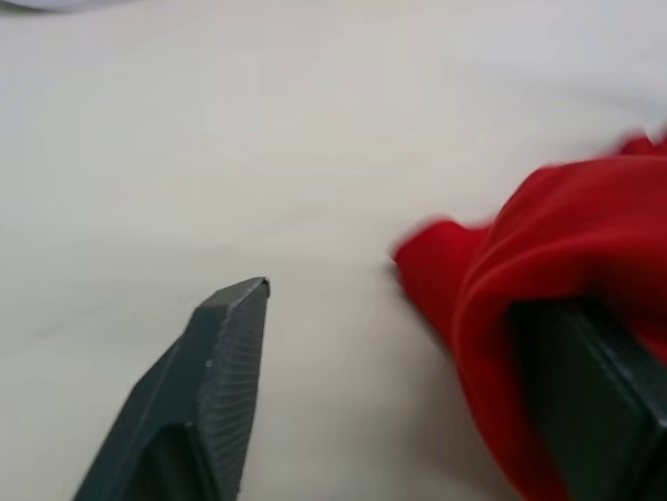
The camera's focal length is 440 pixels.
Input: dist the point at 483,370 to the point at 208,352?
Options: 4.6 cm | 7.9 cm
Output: 4.6 cm
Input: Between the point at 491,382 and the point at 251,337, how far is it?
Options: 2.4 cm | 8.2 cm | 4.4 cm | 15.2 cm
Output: 4.4 cm
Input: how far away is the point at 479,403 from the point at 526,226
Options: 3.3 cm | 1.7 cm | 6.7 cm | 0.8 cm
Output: 3.3 cm
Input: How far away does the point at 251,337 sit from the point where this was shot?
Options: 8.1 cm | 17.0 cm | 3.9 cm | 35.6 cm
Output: 8.1 cm
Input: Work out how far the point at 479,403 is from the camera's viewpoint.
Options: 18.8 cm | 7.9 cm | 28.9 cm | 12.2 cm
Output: 7.9 cm
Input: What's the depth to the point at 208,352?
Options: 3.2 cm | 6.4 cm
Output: 6.4 cm
